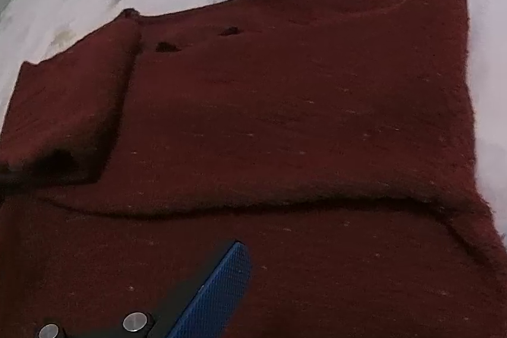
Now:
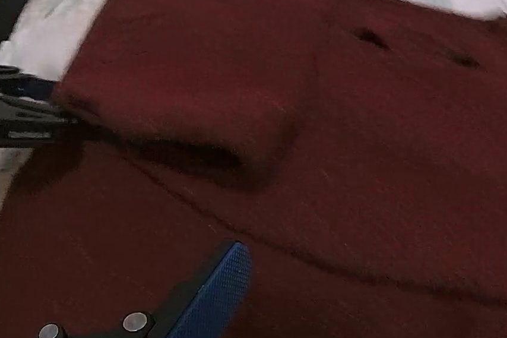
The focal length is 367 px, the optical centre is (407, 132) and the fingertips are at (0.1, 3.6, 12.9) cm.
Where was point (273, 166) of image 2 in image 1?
[98, 155]
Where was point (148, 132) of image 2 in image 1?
[27, 164]
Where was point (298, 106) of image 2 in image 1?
[106, 110]
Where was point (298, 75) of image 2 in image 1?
[107, 90]
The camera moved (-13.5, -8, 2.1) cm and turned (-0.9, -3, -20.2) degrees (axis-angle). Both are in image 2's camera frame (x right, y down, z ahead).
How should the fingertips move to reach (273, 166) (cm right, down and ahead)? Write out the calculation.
Same point in image 1: (98, 155)
Lens distortion: too large to triangulate
Depth by eye ≈ 18.4 cm
Right of the camera ≈ -7.0 cm
Down from the camera ≈ 1.8 cm
From the fingertips = (right, down, depth) - fingertips = (-7.0, 1.8, 18.4) - (0.1, 3.6, 12.9) = (-7.1, -1.8, 5.5) cm
If I closed now, would that point be between the fingertips? no
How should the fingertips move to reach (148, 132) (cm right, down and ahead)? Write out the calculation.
Same point in image 1: (27, 164)
Lens distortion: too large to triangulate
Depth by eye ≈ 17.3 cm
Right of the camera ≈ -14.9 cm
Down from the camera ≈ 0.0 cm
From the fingertips = (right, down, depth) - fingertips = (-14.9, 0.0, 17.3) - (0.1, 3.6, 12.9) = (-15.0, -3.6, 4.4) cm
If I closed now, would that point be between the fingertips? no
